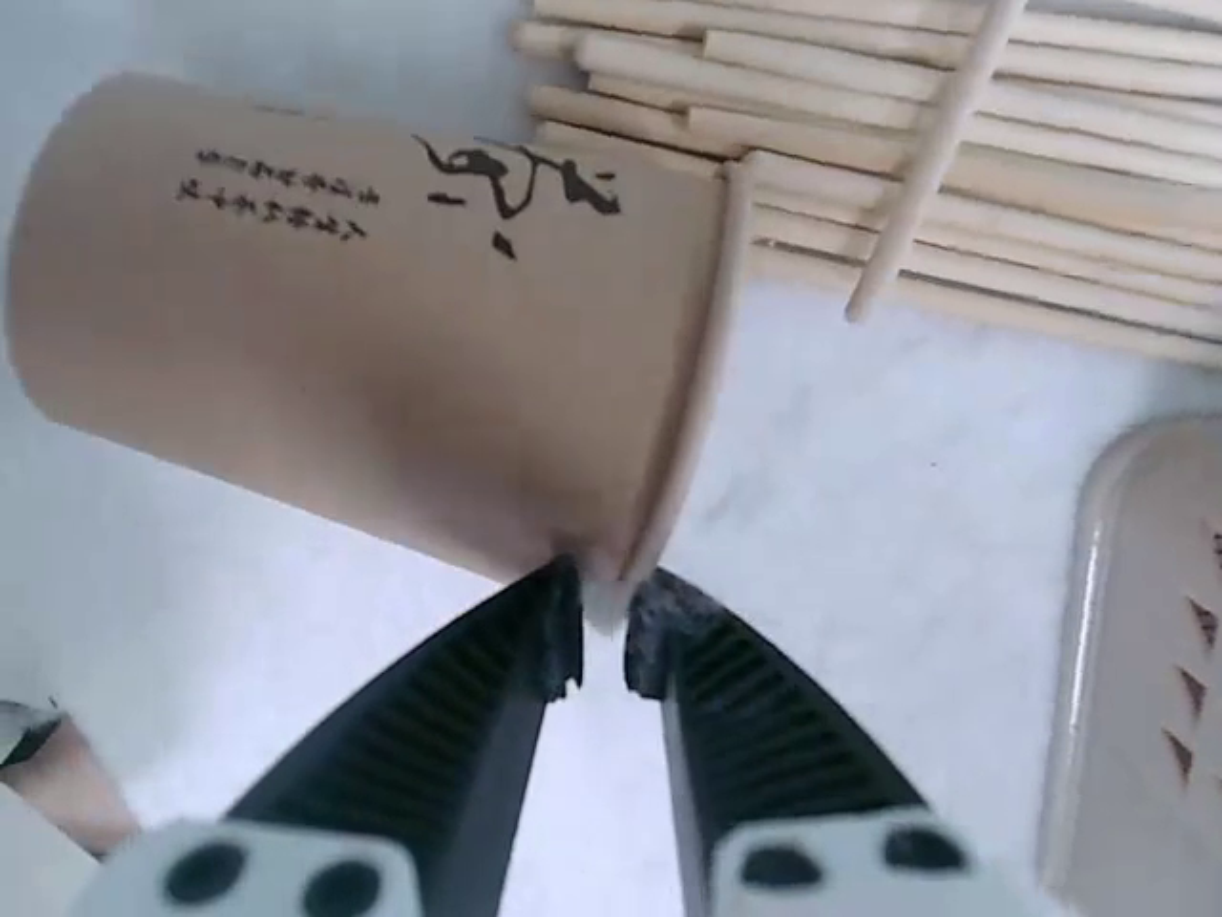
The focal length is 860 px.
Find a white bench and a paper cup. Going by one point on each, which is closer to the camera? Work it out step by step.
White bench: at (919, 478), depth ≈ 18.8 cm
Paper cup: at (363, 363), depth ≈ 12.5 cm
Comparison: 12.5 < 18.8
Closer: paper cup
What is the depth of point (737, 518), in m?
0.184
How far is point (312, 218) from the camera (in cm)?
12.4
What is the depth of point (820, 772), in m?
0.089
